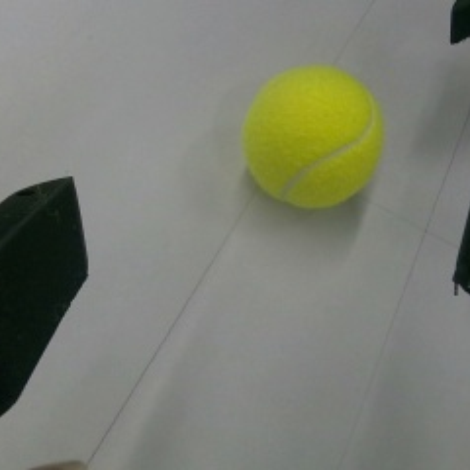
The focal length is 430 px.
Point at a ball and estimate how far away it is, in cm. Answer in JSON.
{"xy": [312, 138], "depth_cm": 17.8}
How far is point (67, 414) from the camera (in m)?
0.171
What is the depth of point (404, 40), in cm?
30.5
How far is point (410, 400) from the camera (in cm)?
19.4
